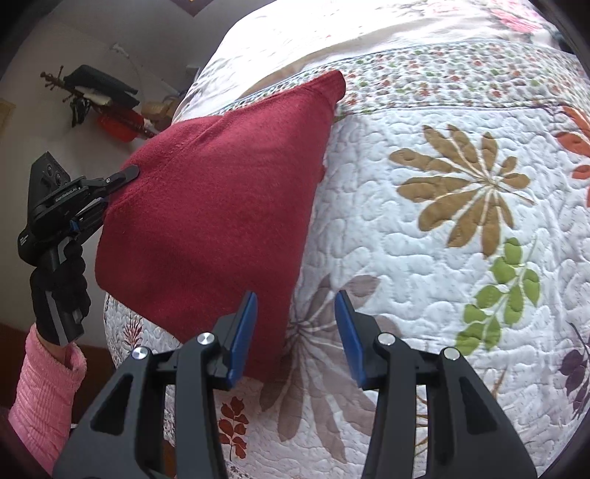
Prompt: whether the spot at pixel [268, 312] is farther from the viewer than the spot at pixel [265, 62]
Response: no

Prompt: What's the z-distance of the spot at pixel [398, 228] from the camera?
Response: roughly 0.175 metres

Prompt: how far between the spot at pixel [265, 62] and the spot at pixel [242, 105]
Response: roughly 0.183 metres

